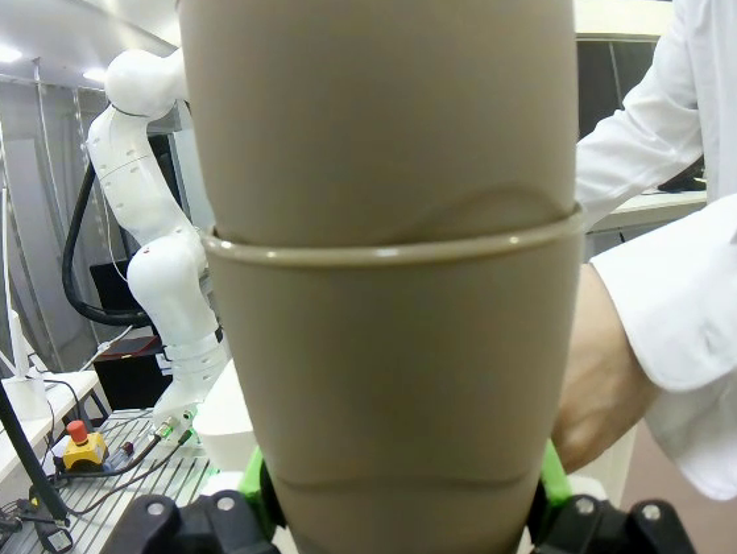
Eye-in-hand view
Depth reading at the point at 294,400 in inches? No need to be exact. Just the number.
3
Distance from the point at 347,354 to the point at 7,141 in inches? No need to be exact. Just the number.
168
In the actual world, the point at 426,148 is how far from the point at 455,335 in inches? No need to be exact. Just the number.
1
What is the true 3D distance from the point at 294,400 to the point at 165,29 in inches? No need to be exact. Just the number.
164
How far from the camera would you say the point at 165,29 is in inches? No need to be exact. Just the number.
129
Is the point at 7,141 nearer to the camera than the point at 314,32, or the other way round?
point at 314,32
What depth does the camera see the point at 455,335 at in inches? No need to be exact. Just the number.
3
